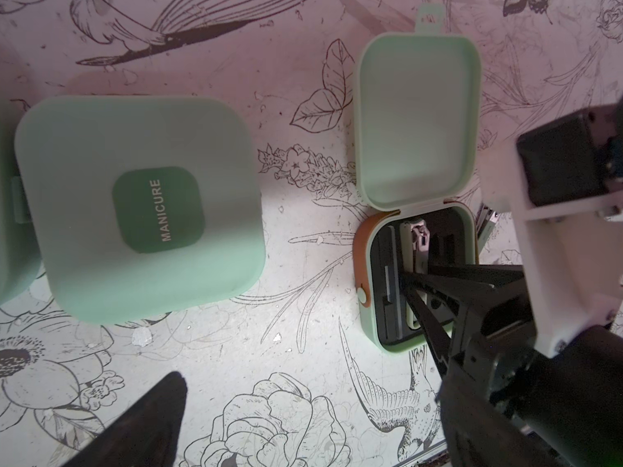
Tell me the distance between the camera and the spot at <111, 44>.
15.2 cm
Estimate the camera's range to the spot at <252, 448>.
21.1 cm
At what distance from the camera does the spot at <65, 200> appear?
13.2 cm
how far between the spot at <111, 44> and the spot at <338, 240>
17.6 cm
camera distance: the spot at <89, 119> less than the spot at <338, 240>?
yes
Quick check: how far is the spot at <89, 119> from the spot at <252, 448>?
22.8 cm
Between the spot at <65, 200> and the spot at <31, 63>, what's the distance?
7.3 cm
camera to the spot at <580, 340> distance pls
12.3 cm
